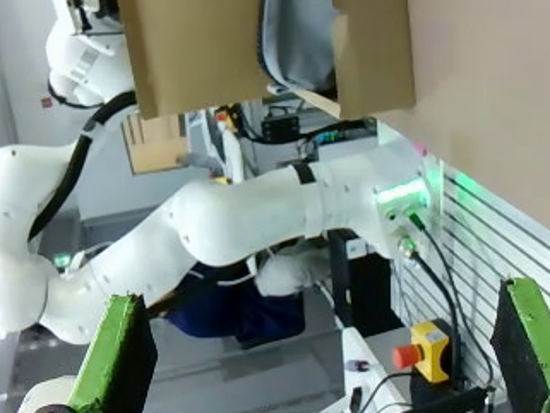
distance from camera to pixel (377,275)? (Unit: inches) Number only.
96.2
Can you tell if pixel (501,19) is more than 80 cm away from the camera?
no
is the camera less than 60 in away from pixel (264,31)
yes
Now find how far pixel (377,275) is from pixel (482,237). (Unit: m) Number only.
1.630
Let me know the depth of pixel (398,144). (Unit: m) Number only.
0.985
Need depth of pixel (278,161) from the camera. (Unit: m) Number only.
2.766
